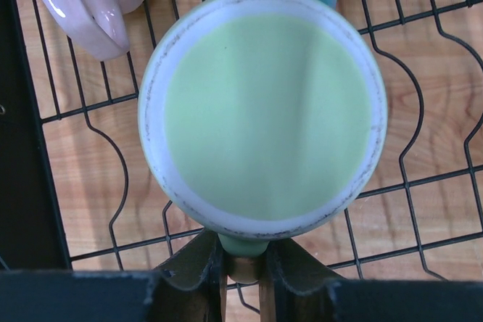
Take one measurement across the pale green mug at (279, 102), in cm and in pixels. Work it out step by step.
Real size ≈ 5.6 cm
Edges: (156, 179), (367, 48)
Size in the image = sqrt((367 - 156)^2 + (179 - 48)^2) = 248 px
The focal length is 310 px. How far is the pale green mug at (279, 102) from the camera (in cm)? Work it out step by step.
Depth = focal length * real size / size in the image = 310 * 5.6 / 248 = 7.0 cm
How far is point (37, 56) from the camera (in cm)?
22.5
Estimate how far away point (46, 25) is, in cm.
22.4
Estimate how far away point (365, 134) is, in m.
0.071
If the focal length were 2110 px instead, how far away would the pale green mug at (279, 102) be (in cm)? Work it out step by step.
Depth = focal length * real size / size in the image = 2110 * 5.6 / 248 = 47.6 cm
